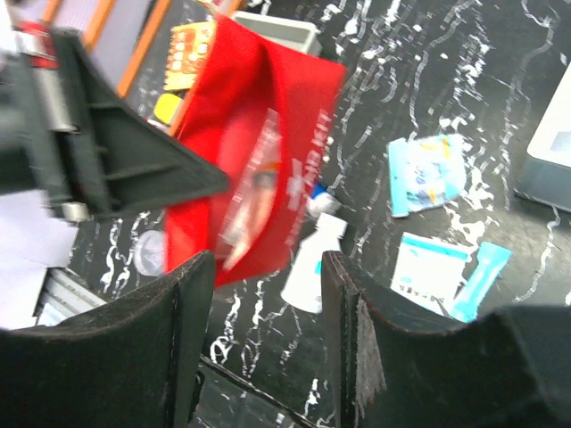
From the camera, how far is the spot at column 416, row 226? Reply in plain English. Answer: The spot at column 416, row 226 lies at roughly 35.1 cm from the camera.
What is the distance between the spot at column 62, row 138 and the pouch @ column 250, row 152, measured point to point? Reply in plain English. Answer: A string stretched from the spot at column 62, row 138 to the pouch @ column 250, row 152 would measure 11.2 cm.
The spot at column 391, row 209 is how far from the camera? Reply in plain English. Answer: The estimated depth of the spot at column 391, row 209 from the camera is 36.6 cm.
